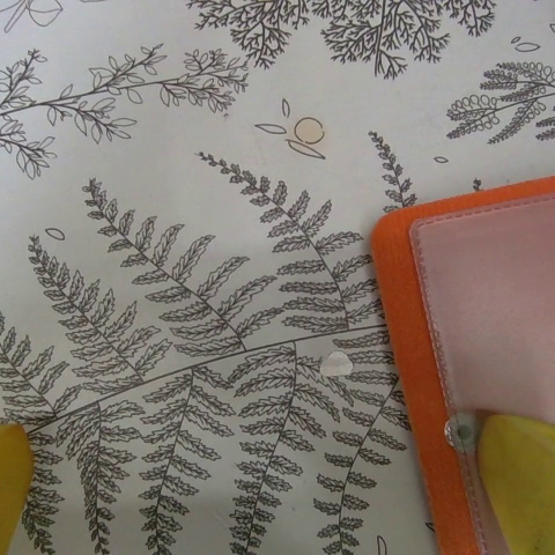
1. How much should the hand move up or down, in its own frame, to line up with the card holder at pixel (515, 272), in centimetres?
up 2.9 centimetres
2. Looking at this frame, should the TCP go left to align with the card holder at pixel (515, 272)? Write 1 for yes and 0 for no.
0
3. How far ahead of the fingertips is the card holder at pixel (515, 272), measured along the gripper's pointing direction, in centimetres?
2.2 centimetres
